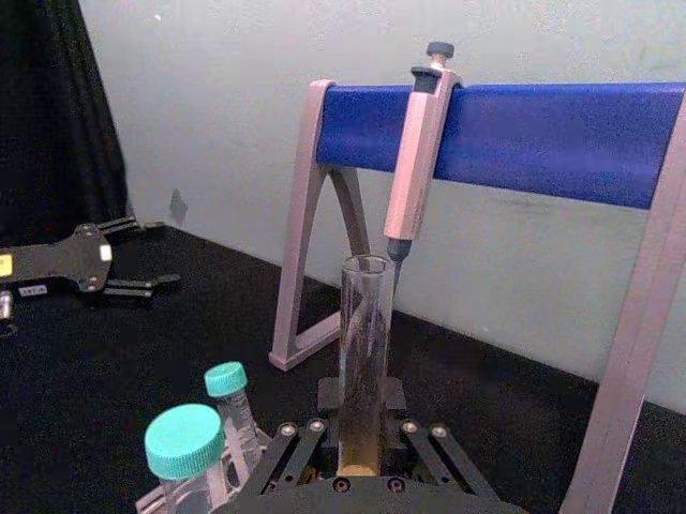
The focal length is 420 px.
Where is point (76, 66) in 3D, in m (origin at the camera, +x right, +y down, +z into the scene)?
(-0.524, -0.380, 0.832)

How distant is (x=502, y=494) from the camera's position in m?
0.295

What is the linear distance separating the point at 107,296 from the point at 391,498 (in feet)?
1.045

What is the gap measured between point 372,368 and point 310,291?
18.06 inches

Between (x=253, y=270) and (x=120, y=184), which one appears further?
(x=120, y=184)

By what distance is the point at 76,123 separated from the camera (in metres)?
0.856

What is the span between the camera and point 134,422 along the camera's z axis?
0.363 meters

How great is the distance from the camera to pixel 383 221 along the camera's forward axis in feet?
1.696

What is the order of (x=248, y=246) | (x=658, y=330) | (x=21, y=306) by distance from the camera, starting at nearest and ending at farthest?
(x=658, y=330)
(x=21, y=306)
(x=248, y=246)

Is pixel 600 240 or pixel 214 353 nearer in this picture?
pixel 600 240

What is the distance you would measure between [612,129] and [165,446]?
0.284 meters

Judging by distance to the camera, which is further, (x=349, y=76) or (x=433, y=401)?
(x=349, y=76)

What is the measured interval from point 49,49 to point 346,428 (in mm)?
992

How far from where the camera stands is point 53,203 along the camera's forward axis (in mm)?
906

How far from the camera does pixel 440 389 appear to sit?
1.301ft

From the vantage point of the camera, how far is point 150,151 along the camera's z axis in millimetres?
838

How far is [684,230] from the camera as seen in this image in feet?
0.710

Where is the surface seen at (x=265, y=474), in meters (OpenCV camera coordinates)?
(-0.021, 0.060, 0.116)

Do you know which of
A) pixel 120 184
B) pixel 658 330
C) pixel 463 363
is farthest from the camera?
pixel 120 184

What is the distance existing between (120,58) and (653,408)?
962 mm

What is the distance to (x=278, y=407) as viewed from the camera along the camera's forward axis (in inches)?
14.91

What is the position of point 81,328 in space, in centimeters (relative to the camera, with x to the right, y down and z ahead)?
(-31.3, 8.6, 50.8)

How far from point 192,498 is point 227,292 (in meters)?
0.414
